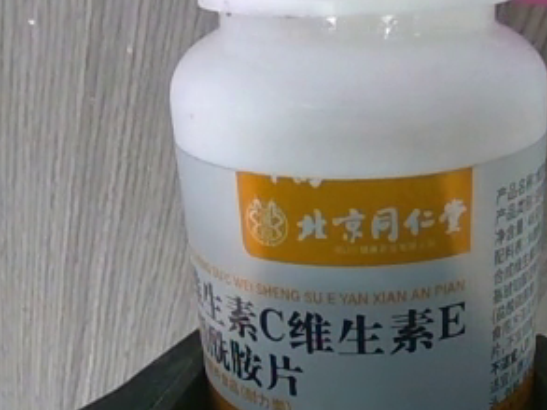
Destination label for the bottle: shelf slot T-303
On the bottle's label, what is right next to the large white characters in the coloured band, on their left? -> A round white emblem
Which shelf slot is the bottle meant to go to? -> Shelf slot T-303
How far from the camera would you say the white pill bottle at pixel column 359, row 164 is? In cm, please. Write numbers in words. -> nine centimetres
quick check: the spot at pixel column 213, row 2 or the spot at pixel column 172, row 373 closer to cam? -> the spot at pixel column 213, row 2
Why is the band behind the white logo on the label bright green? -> The band behind the white logo is actually orange-yellow, not green.
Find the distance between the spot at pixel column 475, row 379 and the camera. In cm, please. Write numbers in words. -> ten centimetres
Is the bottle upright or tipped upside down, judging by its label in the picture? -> Upright in the picture
